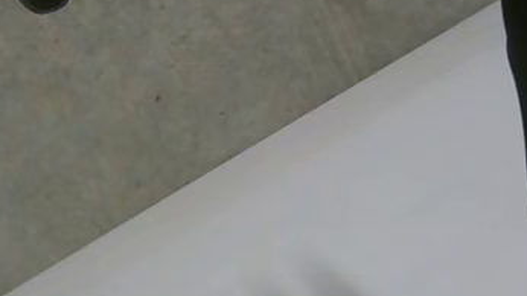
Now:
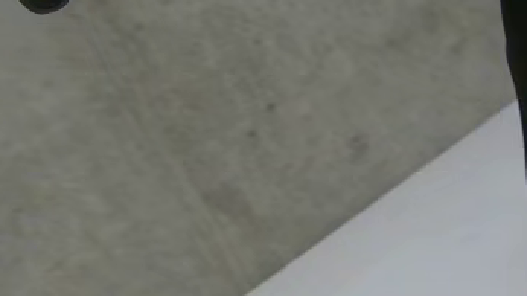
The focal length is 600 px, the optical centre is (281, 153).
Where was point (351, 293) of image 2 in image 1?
[470, 70]
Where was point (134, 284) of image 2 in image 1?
[251, 64]
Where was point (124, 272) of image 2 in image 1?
[241, 52]
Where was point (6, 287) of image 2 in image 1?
[135, 55]
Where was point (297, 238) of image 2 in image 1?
[407, 36]
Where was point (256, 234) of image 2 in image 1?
[368, 27]
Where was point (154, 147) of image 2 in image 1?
out of view
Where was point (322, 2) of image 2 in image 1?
out of view
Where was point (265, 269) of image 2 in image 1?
[374, 62]
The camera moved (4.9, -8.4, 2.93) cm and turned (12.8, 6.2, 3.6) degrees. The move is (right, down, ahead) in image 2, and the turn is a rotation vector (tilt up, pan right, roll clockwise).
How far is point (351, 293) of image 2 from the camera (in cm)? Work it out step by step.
In image 1: (470, 70)
Lens distortion: small
Corrected for the turn = (470, 70) rotated by (-12.8, -6.2, -3.6) degrees = (398, 196)
Disparity in y = 196 - 293 = -97 px
Pixels from centre = 196 - 153 = 43 px
Depth = (focal length × move down - pixels from centre × move ahead) / disparity = (600 × (-8.4) - 43 × 2.93) / (-97) = (-5040 - 125.99) / (-97) = -5165.99 / (-97) = 53.3 cm
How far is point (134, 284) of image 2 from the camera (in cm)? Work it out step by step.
In image 1: (251, 64)
Lens distortion: small
Corrected for the turn = (251, 64) rotated by (-12.8, -6.2, -3.6) degrees = (184, 203)
Disparity in y = 203 - 284 = -81 px
Pixels from centre = 203 - 153 = 50 px
Depth = (focal length × move down - pixels from centre × move ahead) / disparity = (600 × (-8.4) - 50 × 2.93) / (-81) = (-5040 - 146.5) / (-81) = -5186.5 / (-81) = 64.0 cm
